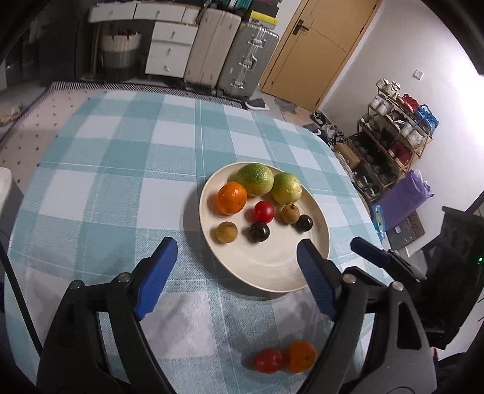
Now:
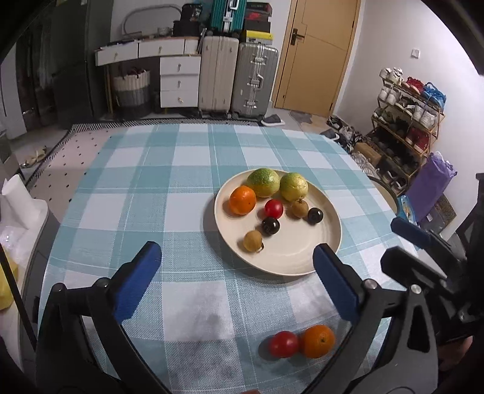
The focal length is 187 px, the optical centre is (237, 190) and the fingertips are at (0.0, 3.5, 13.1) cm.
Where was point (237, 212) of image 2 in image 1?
[224, 212]
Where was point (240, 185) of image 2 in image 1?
[229, 179]
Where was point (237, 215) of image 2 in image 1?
[223, 214]
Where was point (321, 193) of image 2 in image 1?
[312, 198]
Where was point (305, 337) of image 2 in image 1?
[289, 354]
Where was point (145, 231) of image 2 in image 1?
[115, 225]
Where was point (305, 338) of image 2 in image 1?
[291, 357]
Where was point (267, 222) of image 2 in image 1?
[256, 227]
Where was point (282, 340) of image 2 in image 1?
[267, 358]
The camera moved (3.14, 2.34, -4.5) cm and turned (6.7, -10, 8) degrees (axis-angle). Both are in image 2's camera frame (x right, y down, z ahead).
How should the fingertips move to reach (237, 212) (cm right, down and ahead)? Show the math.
Same point in image 1: (224, 212)
Lens distortion: small
Corrected for the turn = (224, 212) rotated by (-6.7, 10, -8) degrees = (262, 234)
Shift in x = 262 - 237 = 25 px
Pixels from centre = 262 - 237 = 25 px
Depth = (focal length * move right - pixels from centre * move ahead) / shift = (187 * 3.14 - 25 * (-4.5)) / 25 = (587.18 - (-112.5)) / 25 = 699.68 / 25 = 28.0 cm
Right of the camera = (x - centre x) * depth / focal length = (237 - 237) * 28.0 / 187 = 0.0 cm
Down from the camera = (y - centre y) * depth / focal length = (212 - 190) * 28.0 / 187 = 3.3 cm
From the fingertips = (right, down, depth) - fingertips = (0.0, 3.3, 28.0) - (0.0, 3.5, 13.1) = (0.0, -0.2, 14.9) cm
Between the fingers? no
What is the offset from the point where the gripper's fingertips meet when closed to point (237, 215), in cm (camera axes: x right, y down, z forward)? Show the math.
Same point in image 1: (223, 214)
Lens distortion: small
Corrected for the turn = (223, 214) rotated by (-6.7, 10, -8) degrees = (261, 236)
Shift in x = 261 - 237 = 24 px
Pixels from centre = 261 - 237 = 24 px
Depth = (focal length * move right - pixels from centre * move ahead) / shift = (187 * 3.14 - 24 * (-4.5)) / 24 = (587.18 - (-108)) / 24 = 695.18 / 24 = 29.0 cm
Right of the camera = (x - centre x) * depth / focal length = (237 - 237) * 29.0 / 187 = 0.0 cm
Down from the camera = (y - centre y) * depth / focal length = (215 - 190) * 29.0 / 187 = 3.9 cm
From the fingertips = (right, down, depth) - fingertips = (0.0, 3.9, 29.0) - (0.0, 3.5, 13.1) = (0.0, 0.4, 15.9) cm
Between the fingers? no
